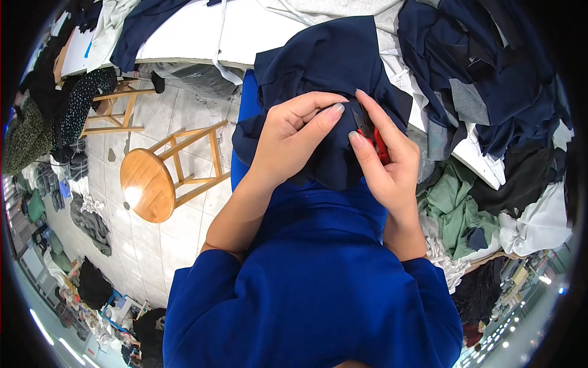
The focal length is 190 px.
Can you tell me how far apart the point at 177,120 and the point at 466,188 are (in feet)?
5.436

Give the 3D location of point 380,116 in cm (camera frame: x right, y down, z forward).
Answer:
(8.6, -6.6, 15.9)

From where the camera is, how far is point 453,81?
241mm

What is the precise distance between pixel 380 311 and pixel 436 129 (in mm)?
405

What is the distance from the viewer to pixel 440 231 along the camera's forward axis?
741 mm

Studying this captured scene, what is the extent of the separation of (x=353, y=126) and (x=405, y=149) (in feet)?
0.189

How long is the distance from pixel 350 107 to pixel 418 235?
0.806ft

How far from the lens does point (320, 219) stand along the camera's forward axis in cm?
33.8

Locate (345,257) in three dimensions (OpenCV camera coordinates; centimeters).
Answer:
(7.1, 9.4, 22.8)

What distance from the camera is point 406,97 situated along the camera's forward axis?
1.002 ft

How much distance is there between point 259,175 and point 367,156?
113 millimetres

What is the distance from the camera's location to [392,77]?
306 mm

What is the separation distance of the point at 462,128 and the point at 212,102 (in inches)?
44.86

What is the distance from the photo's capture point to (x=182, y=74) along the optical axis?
0.623m

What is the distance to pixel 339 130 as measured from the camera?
7.07 inches

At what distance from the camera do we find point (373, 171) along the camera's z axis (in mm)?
178

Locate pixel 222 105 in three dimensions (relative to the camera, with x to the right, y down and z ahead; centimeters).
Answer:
(-38.4, -45.1, 95.2)

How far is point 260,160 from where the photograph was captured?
0.194 metres
